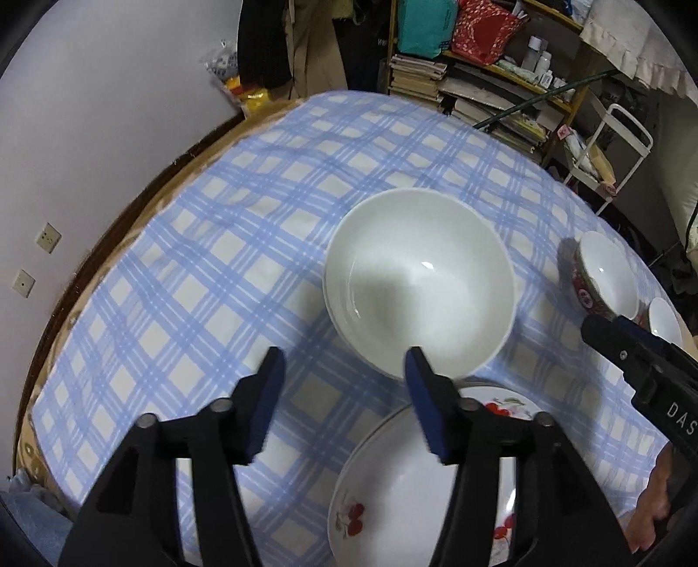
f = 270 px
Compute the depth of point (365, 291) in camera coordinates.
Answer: Around 191 mm.
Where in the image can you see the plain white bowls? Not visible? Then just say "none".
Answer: (419, 284)
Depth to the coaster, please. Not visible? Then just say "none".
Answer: none
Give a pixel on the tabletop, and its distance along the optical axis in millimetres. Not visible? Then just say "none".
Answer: (196, 262), 238 mm
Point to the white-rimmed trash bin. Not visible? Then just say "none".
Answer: none
